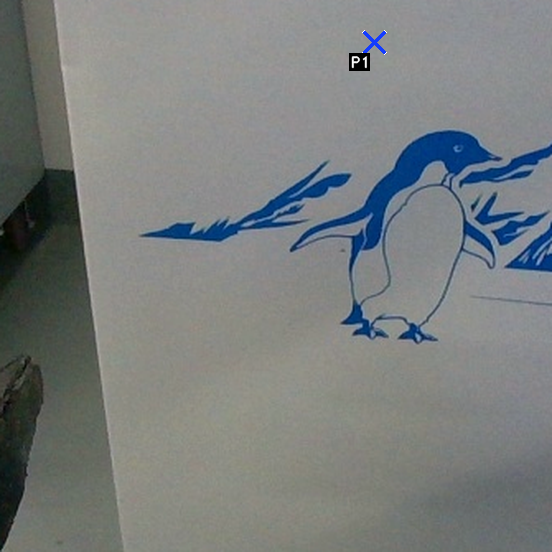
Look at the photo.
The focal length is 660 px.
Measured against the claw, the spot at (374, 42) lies right.
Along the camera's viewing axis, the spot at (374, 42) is 12 inches out.
